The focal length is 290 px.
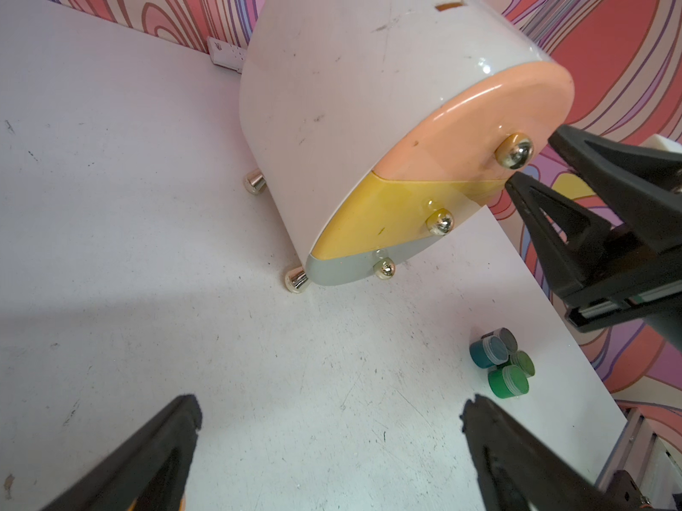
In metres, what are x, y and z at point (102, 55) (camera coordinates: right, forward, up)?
(-0.284, 0.325, 0.223)

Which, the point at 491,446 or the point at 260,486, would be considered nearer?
the point at 491,446

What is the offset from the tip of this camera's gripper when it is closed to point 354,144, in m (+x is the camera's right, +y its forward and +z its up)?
(0.011, 0.068, 0.108)

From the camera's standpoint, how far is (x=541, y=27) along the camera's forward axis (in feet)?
2.14

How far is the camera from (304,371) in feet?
0.87

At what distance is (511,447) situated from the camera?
7.6 centimetres

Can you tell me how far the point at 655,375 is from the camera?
560 mm

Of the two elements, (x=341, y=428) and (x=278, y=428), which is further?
(x=341, y=428)

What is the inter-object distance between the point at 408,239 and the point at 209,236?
194 mm

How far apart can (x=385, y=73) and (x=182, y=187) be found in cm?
23.7

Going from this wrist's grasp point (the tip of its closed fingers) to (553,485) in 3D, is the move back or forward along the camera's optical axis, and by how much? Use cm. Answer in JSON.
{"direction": "back", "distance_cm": 3.3}

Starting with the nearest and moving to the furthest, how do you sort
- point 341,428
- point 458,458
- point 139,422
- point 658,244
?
1. point 658,244
2. point 139,422
3. point 341,428
4. point 458,458

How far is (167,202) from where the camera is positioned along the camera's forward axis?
0.904 feet

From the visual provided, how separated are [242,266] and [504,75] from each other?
24.8 cm

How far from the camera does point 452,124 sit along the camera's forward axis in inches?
5.85

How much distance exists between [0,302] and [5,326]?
17 millimetres

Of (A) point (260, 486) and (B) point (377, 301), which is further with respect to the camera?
(B) point (377, 301)

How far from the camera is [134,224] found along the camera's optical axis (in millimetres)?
249

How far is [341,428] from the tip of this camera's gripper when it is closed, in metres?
0.19

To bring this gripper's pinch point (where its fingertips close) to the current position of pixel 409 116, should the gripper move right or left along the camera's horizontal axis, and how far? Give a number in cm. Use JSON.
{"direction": "right", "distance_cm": 3.9}

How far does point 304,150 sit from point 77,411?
21.4cm

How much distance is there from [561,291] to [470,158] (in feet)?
0.34

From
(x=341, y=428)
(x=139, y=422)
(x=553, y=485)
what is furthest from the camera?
(x=341, y=428)

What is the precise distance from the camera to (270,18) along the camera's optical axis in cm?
20.6

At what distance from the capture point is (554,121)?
191mm

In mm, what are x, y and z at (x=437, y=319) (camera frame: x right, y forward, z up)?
(131, 401, -82)

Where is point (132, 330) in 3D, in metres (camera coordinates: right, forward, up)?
(-0.158, 0.211, -0.053)
